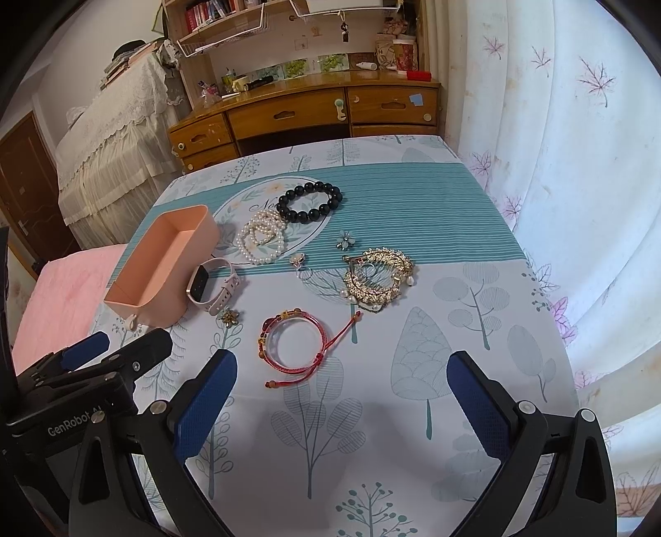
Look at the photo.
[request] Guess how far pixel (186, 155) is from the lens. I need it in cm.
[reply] Around 93.1 cm.
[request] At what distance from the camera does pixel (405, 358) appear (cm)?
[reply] Around 20.4 cm.
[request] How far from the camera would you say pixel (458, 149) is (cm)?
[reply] Around 62.1 cm.
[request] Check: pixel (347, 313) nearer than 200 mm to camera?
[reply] No.
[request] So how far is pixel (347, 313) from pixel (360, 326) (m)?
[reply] Around 0.018 m.
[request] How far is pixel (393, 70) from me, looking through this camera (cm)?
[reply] Around 86.9 cm.
